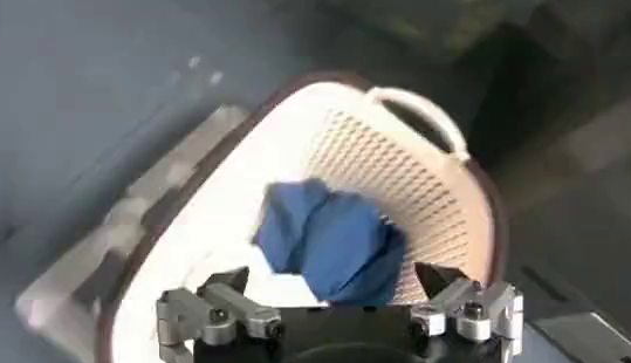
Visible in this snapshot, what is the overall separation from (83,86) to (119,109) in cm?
7.2

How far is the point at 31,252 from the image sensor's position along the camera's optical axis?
50.1cm

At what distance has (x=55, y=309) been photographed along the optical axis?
0.48 m

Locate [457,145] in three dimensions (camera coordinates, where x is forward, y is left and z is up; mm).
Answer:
(473, -174, 44)

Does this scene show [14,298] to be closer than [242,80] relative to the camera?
Yes

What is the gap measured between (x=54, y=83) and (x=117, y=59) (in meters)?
0.11

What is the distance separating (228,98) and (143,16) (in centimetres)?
24.5

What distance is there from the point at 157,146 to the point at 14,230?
220 mm

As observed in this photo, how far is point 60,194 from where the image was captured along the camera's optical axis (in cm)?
54.7

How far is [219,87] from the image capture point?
2.400 ft

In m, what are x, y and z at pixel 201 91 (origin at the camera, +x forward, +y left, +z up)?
(0.712, 0.209, 0.165)

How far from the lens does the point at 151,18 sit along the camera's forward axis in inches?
29.96

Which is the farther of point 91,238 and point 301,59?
point 301,59

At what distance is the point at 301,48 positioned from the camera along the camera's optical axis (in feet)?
2.81

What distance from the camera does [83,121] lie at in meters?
0.61

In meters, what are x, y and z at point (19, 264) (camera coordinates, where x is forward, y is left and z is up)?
(0.490, 0.376, -0.105)

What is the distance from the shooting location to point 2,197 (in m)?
0.52

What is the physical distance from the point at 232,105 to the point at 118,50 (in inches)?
8.76

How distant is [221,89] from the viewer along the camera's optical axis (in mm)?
730

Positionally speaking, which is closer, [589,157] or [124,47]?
[589,157]

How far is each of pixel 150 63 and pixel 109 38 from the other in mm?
89
